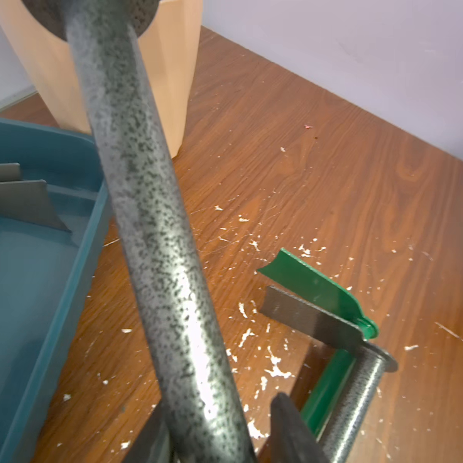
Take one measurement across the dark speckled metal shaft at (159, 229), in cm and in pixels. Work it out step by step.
Actual size ≈ 2.1 cm
Endpoints: (121, 240), (188, 222)
Size in the image = √((188 − 121)² + (240 − 222)²) = 69 px
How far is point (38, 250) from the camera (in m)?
0.29
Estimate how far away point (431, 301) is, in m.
0.33
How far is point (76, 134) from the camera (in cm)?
27.2
